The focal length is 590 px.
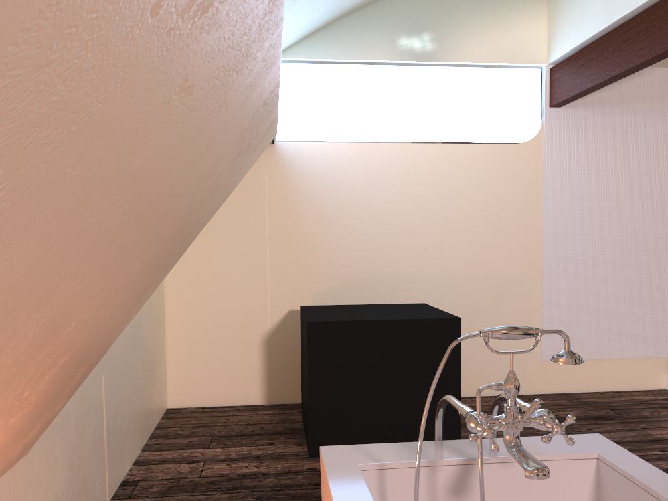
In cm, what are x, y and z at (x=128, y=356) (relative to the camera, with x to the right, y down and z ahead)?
(-110, 57, 316)

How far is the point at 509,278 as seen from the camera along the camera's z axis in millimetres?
4508

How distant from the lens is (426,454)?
1.53 metres

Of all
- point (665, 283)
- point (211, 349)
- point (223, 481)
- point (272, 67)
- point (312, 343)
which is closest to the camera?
point (272, 67)

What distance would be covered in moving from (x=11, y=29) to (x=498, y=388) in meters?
1.21

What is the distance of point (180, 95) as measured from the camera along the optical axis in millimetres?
722

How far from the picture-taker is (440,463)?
149 centimetres

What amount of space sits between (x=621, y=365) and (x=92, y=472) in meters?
3.93

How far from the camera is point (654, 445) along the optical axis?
134 inches

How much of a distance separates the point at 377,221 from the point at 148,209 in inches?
136

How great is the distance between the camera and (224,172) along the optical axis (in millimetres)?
1454

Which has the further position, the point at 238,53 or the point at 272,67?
the point at 272,67

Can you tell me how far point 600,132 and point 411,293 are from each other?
190cm

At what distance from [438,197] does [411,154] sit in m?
0.37

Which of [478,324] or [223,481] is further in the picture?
[478,324]

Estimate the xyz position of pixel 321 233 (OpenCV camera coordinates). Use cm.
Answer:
(-9, -12, 435)

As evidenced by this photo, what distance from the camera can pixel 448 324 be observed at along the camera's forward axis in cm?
332

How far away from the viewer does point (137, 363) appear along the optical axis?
3.37 m

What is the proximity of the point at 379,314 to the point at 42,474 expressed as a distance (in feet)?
6.69

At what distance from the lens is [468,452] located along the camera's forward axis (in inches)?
60.7

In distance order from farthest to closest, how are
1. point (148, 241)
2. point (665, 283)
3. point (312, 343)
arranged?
1. point (665, 283)
2. point (312, 343)
3. point (148, 241)

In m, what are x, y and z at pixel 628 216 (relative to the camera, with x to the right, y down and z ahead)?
(2.28, -0.26, 4.60)

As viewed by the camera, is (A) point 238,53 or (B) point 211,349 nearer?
(A) point 238,53
